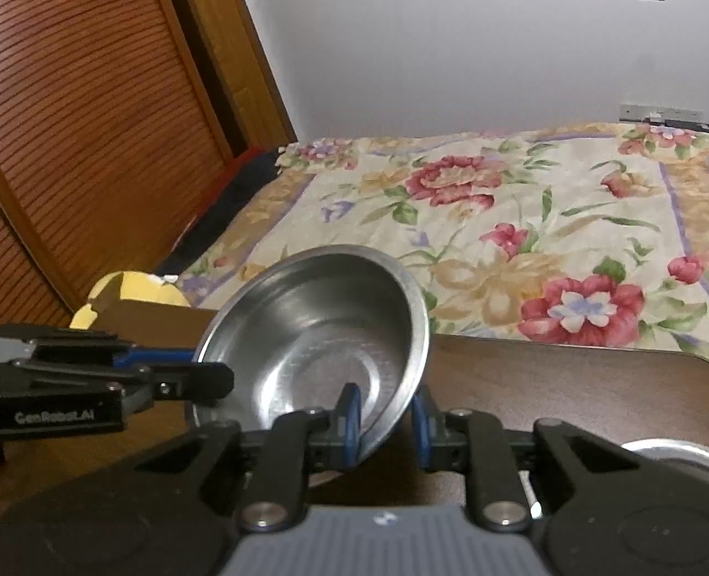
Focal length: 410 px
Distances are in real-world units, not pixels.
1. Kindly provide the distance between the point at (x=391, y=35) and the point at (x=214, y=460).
206.1 centimeters
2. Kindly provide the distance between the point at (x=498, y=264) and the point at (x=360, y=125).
166.2 centimeters
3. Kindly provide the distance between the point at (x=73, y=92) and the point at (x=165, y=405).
92.5 centimeters
